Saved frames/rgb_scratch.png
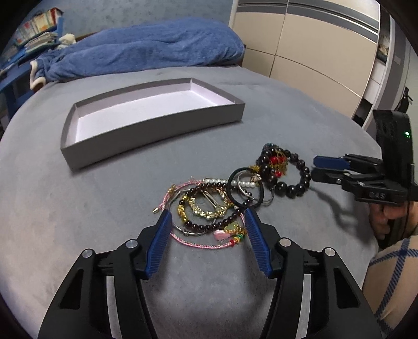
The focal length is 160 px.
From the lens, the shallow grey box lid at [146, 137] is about 19.0 centimetres away.
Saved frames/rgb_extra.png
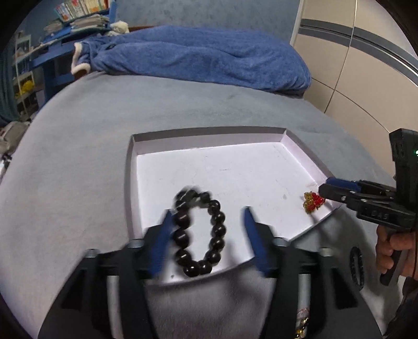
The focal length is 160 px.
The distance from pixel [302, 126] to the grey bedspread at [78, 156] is 60.6 centimetres.
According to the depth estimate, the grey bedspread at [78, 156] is 19.9 centimetres from the camera.
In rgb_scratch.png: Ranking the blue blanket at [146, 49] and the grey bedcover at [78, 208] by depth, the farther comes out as the blue blanket.
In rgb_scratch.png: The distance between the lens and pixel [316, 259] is 6.2 centimetres.
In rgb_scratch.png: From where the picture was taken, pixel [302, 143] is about 27.3 centimetres away.
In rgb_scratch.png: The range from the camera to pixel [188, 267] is 10.5 centimetres.
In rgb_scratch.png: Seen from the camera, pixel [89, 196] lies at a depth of 13.3 centimetres.
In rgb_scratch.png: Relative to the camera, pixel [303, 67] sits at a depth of 96.5 centimetres.
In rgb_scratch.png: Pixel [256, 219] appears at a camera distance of 9.8 centimetres.
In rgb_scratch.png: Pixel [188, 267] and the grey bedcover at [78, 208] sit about 12.3 centimetres from each other.
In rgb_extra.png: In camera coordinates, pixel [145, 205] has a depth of 16.9 centimetres.
